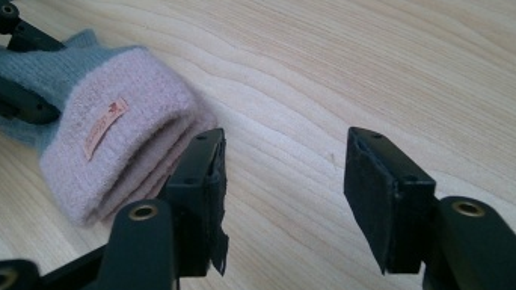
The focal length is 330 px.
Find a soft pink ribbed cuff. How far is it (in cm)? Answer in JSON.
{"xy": [94, 185], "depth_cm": 14.9}
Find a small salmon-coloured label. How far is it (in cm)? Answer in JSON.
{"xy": [118, 107], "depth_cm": 15.9}
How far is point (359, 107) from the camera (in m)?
0.193
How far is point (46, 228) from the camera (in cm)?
17.1
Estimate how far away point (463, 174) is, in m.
0.168
